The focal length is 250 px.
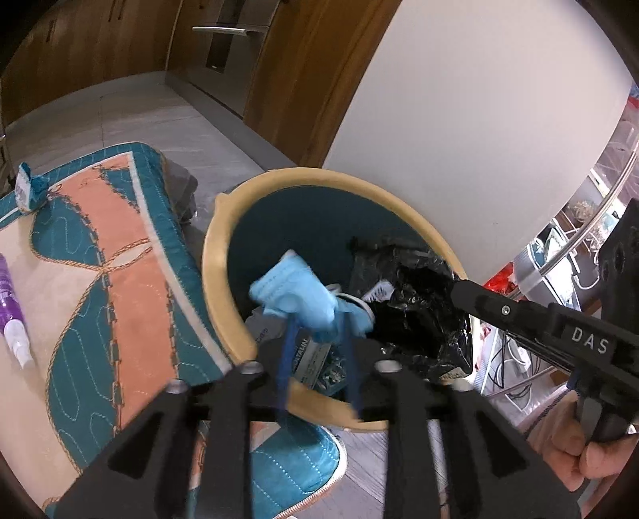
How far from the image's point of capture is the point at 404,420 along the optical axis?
5.3 centimetres

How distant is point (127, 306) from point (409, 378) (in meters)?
0.173

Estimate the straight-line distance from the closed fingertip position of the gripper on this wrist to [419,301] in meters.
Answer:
0.072

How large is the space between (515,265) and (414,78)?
0.276 metres

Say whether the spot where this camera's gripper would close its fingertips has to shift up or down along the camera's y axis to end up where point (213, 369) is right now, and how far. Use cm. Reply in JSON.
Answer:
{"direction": "down", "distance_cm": 3.0}

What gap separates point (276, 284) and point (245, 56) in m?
0.772

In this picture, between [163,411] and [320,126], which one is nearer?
[163,411]

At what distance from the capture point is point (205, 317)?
14.8 centimetres

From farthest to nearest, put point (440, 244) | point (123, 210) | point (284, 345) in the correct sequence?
point (440, 244)
point (123, 210)
point (284, 345)

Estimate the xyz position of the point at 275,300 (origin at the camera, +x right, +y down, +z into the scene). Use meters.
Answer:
(-0.022, 0.020, 0.127)

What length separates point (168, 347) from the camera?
0.418 feet

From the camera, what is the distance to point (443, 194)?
274 millimetres

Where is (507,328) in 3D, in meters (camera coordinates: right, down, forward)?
(0.105, 0.037, 0.101)

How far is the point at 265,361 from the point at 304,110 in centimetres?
55.6

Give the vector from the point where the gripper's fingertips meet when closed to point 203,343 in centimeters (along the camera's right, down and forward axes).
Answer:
(-7.0, 1.6, 0.6)

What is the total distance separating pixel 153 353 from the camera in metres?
0.121

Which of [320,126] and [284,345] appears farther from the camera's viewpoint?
[320,126]

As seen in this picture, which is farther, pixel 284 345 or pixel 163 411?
pixel 284 345

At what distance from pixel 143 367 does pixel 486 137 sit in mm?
377

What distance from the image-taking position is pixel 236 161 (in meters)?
0.679

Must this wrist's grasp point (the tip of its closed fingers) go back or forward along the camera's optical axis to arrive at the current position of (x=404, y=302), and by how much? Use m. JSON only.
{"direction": "forward", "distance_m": 0.022}

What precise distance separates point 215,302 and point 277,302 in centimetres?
3.7

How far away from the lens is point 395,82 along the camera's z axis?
0.807ft

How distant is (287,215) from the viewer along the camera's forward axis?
0.860 feet

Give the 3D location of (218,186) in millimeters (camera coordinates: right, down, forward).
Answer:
(-257, -199, 586)

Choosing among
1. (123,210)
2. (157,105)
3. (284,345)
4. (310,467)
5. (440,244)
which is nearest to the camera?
(284,345)

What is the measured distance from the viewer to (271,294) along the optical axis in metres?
0.130
